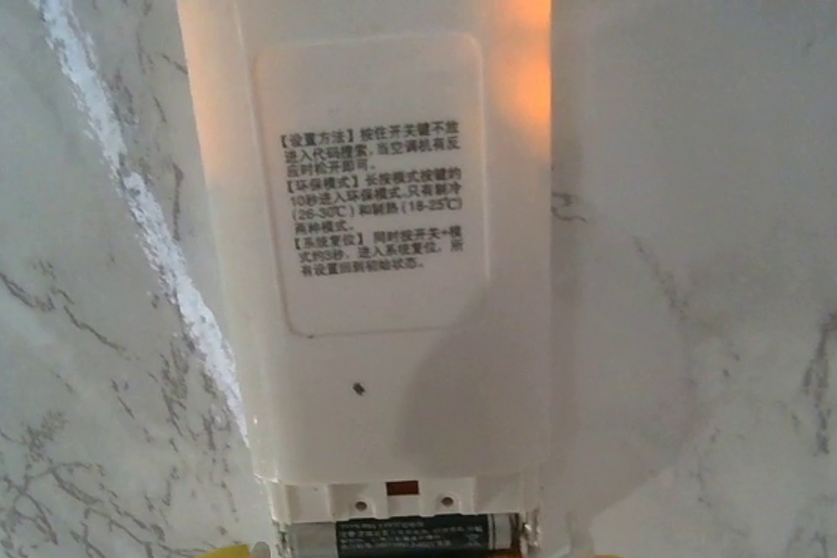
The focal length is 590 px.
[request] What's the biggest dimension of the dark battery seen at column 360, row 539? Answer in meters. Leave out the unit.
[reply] 0.042
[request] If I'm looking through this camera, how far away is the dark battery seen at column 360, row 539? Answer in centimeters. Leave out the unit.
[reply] 10.8
